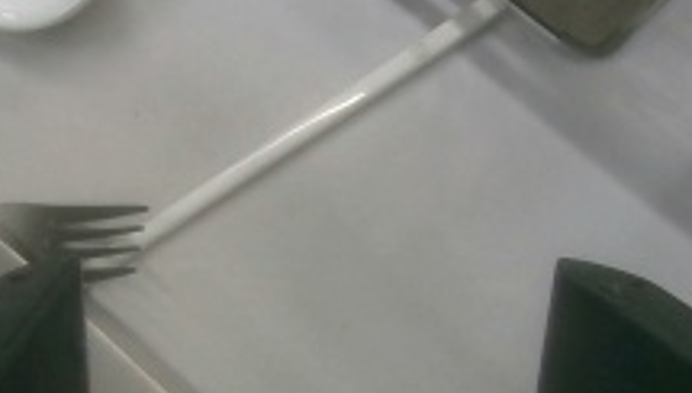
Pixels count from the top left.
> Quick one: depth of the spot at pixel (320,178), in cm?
20.2
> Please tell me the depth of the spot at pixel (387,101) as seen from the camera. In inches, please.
8.3
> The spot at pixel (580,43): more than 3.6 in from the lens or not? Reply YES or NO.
YES
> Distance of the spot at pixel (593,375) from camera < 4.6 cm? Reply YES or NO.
NO
